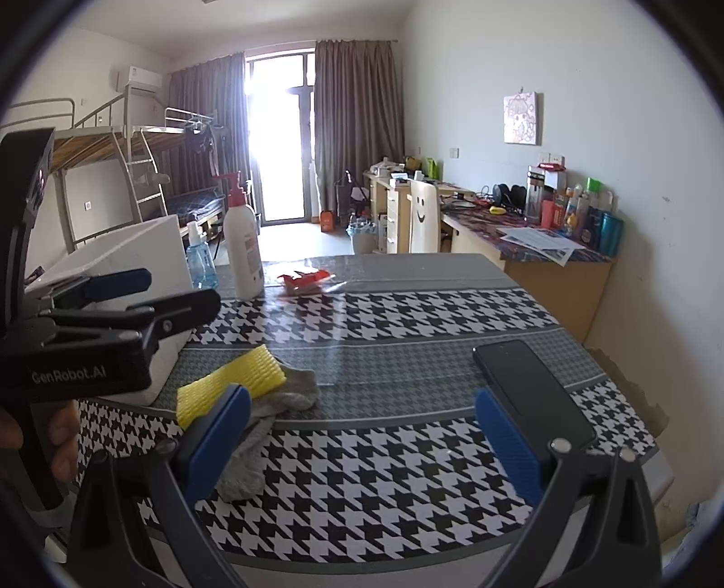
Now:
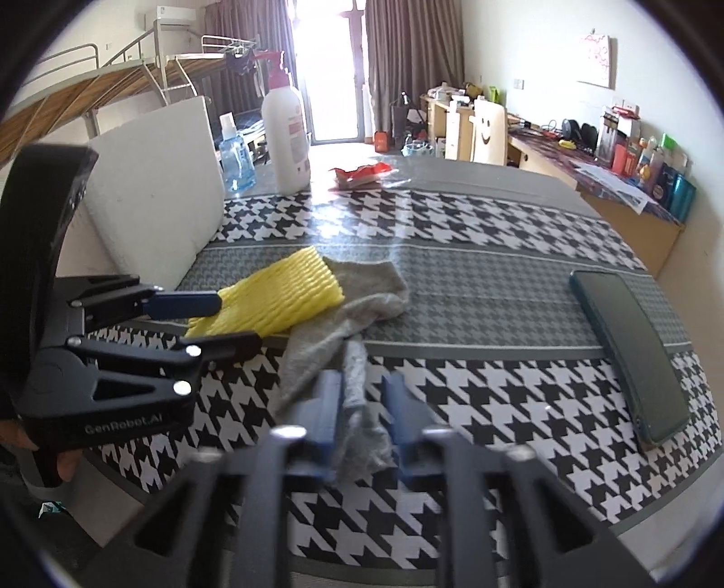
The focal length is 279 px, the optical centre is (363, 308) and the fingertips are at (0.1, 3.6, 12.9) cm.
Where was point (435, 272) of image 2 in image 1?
[362, 366]
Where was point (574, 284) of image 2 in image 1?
[476, 357]
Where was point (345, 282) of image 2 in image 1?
[286, 374]
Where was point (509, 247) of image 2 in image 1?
[423, 335]
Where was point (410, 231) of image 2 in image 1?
[344, 333]
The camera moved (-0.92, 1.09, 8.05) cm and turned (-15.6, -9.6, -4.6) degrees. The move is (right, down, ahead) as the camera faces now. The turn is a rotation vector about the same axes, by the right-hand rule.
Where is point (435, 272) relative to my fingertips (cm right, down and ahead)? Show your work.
Same point in image 1: (362, 366)
Lens distortion: small
Without the rotation = (362, 366) rotated by (15.6, 9.6, 4.6) degrees = (407, 291)
Disparity in x = 407 - 435 = -28 px
Pixels from centre = 407 - 363 = 44 px
Depth = (focal length * move right - pixels from centre * move ahead) / disparity = (279 * (-0.92) - 44 * 8.05) / (-28) = (-256.68 - 354.2) / (-28) = -610.88 / (-28) = 21.8 cm
Right of the camera: about 5.8 cm
Down from the camera: about -2.9 cm
From the fingertips = (right, down, depth) - fingertips = (5.8, -2.9, 21.8) - (0.1, 3.6, 12.9) = (5.7, -6.5, 8.9) cm
If I closed now, would that point be between the fingertips? no
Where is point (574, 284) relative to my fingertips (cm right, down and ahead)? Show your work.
Same point in image 1: (476, 357)
Lens distortion: too large to triangulate
Estimated depth: about 18.1 cm
Right of the camera: about 17.6 cm
Down from the camera: about -2.0 cm
From the fingertips = (right, down, depth) - fingertips = (17.6, -2.0, 18.1) - (0.1, 3.6, 12.9) = (17.5, -5.6, 5.2) cm
If I closed now, would that point be between the fingertips? no
